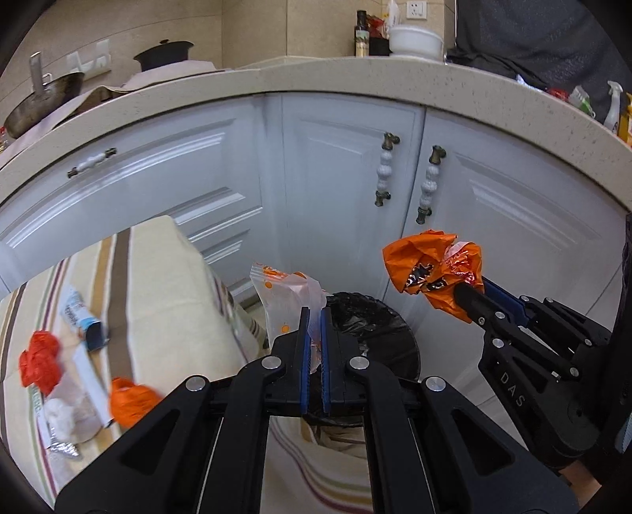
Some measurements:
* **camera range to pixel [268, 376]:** 0.07 metres.
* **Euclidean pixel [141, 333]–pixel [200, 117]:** 0.45 metres.
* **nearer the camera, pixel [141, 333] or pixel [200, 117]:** Pixel [141, 333].
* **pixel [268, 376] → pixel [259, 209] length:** 0.64 metres.
